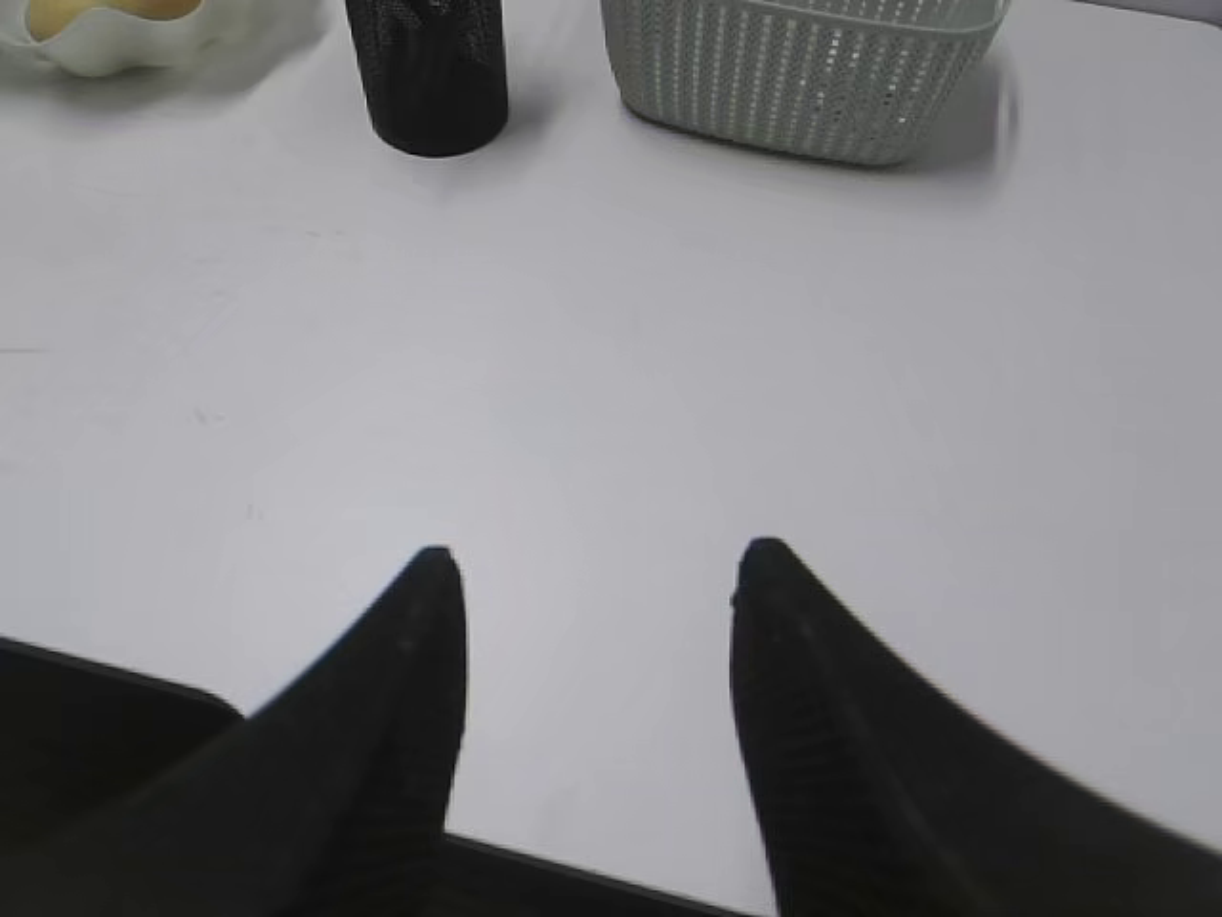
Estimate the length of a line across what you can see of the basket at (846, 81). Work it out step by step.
Real size ~ 16.9 cm
Opposite edges: (617, 83), (957, 83)
Size in pixels = 957 - 617 = 340 px
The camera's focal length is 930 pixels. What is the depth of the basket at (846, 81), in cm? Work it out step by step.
Distance from the camera = focal length * real size / size in pixels = 930 * 16.9 / 340 = 46.2 cm
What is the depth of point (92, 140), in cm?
48.9
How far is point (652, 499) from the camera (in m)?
0.373
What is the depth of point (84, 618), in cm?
34.1
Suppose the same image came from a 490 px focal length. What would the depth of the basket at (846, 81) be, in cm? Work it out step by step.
Distance from the camera = focal length * real size / size in pixels = 490 * 16.9 / 340 = 24.4 cm
